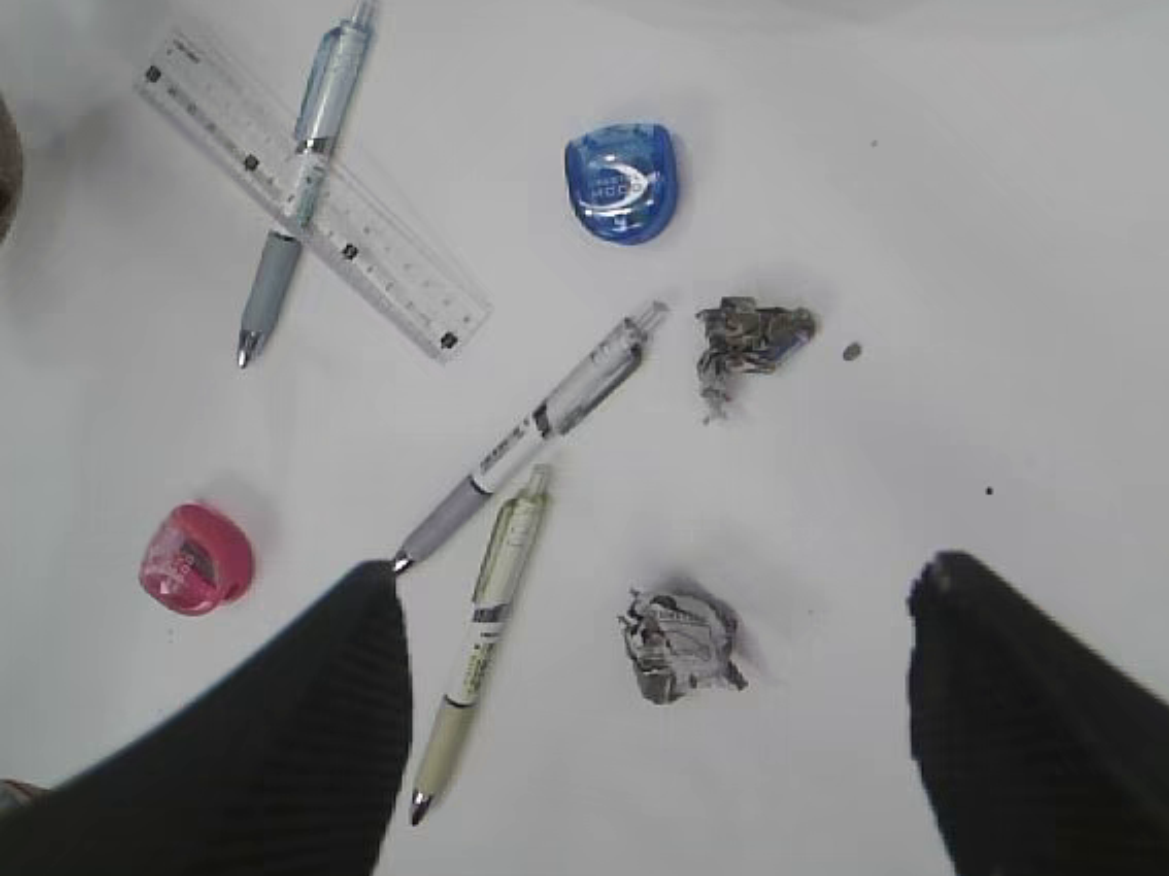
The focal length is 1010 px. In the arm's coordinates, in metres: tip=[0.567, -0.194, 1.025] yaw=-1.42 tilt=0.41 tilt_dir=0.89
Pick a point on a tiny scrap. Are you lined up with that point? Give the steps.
Tiny scrap: pixel (749, 339)
Going straight down, the gripper lands at: (833, 364)
Gap right in the image ≈ -0.027 m
Gap up in the image ≈ 0.009 m
Image right, in the arm's axes = (cos(yaw), sin(yaw)) = (cos(-1.42), sin(-1.42)) = (0.150, -0.989)
Image up, in the arm's axes = (-sin(yaw), cos(yaw)) = (0.989, 0.150)
Move = gap right × image right + gap up × image up = -0.027 × (0.150, -0.989) + 0.009 × (0.989, 0.150) = (0.005, 0.028) m
Target = tip + move = (0.567, -0.194) + (0.005, 0.028) = (0.572, -0.166) m
Length of the move = √(0.005² + 0.028²) = 0.028 m
Lined up (within 0.02 m)? 0.028 ≥ 0.02, so no
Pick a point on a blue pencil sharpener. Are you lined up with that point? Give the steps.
Blue pencil sharpener: pixel (621, 165)
Going straight down, the gripper lands at: (833, 364)
Gap right in the image ≈ -0.071 m
Gap up in the image ≈ 0.067 m
Image right, in the arm's axes = (cos(yaw), sin(yaw)) = (cos(-1.42), sin(-1.42)) = (0.150, -0.989)
Image up, in the arm's axes = (-sin(yaw), cos(yaw)) = (0.989, 0.150)
Move = gap right × image right + gap up × image up = -0.071 × (0.150, -0.989) + 0.067 × (0.989, 0.150) = (0.056, 0.080) m
Target = tip + move = (0.567, -0.194) + (0.056, 0.080) = (0.623, -0.114) m
Length of the move = √(0.056² + 0.080²) = 0.098 m
Lined up (within 0.02 m)? 0.098 ≥ 0.02, so no
